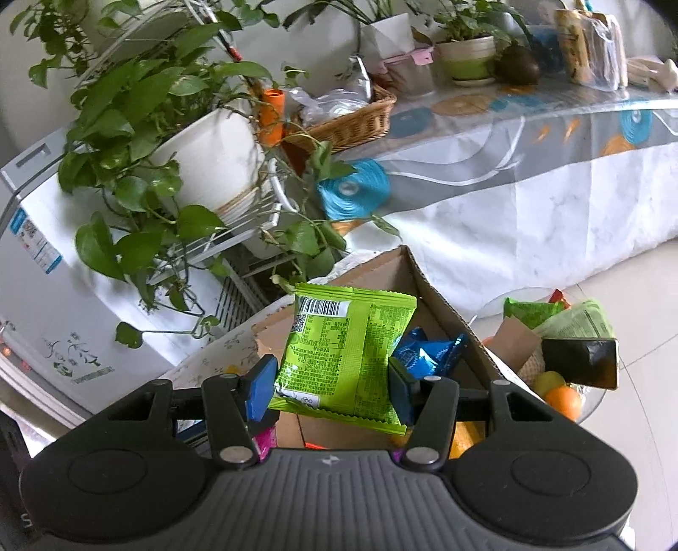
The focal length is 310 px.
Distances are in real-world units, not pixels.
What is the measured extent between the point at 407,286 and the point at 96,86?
0.45m

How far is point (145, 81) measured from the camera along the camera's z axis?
25.0cm

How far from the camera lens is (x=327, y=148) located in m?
0.40

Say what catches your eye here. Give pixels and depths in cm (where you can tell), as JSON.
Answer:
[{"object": "wicker basket", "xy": [352, 123], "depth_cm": 43.4}, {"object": "green snack bag", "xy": [343, 352], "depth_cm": 12.7}, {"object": "long side table", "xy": [530, 140], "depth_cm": 36.8}, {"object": "blue packet", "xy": [428, 352], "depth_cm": 25.3}, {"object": "cardboard box", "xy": [441, 305], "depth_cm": 29.9}, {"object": "white appliance", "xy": [38, 271]}]

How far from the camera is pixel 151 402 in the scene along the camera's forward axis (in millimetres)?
77

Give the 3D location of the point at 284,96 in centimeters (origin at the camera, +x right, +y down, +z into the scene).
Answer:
(-6.8, -29.3, 41.2)

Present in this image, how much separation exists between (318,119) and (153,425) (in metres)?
0.48

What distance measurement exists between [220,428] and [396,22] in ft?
2.19

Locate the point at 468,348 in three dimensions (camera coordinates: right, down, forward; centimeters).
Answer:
(12.6, 5.3, 26.1)

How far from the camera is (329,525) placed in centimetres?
3.9

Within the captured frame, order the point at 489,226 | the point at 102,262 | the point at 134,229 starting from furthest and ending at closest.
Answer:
the point at 489,226
the point at 134,229
the point at 102,262

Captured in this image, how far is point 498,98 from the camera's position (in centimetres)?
42.3

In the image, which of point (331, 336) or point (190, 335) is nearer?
point (331, 336)

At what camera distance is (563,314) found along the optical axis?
40.3 centimetres

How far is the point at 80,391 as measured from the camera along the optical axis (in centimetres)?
58.9

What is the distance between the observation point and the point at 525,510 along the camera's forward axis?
0.115 ft

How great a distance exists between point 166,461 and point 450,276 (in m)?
0.55

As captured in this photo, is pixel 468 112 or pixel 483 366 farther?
pixel 468 112
